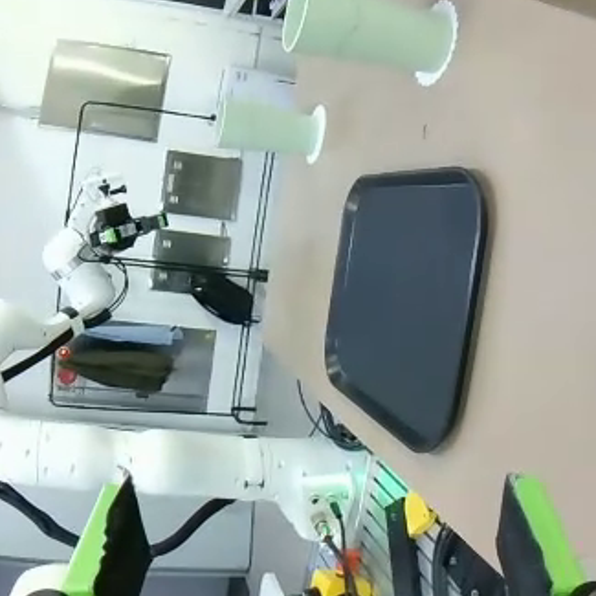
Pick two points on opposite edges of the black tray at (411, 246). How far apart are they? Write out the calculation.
Actual span ≈ 26.4 cm
Opposite edges: (385, 426), (424, 170)
Span in the image = √((424 − 385)² + (426 − 170)²) = 259 px
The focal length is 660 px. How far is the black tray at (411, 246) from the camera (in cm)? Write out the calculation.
Depth = focal length × actual span ÷ span in the image = 660 × 26.4 ÷ 259 = 67.3 cm
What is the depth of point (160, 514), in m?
4.36
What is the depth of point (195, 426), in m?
4.47
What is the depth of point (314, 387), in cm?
94.3
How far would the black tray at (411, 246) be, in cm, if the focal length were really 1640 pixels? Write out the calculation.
Depth = focal length × actual span ÷ span in the image = 1640 × 26.4 ÷ 259 = 167.2 cm
